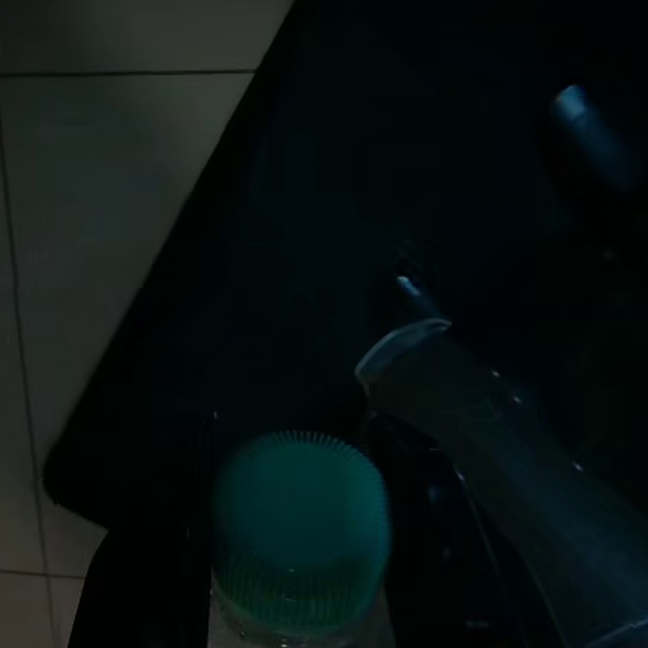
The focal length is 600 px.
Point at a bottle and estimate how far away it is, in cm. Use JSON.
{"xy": [327, 561], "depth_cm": 8.0}
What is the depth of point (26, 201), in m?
0.62
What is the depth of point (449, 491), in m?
0.08
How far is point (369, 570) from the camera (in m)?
0.08
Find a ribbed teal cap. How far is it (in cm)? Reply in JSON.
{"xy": [300, 510], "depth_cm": 8.4}
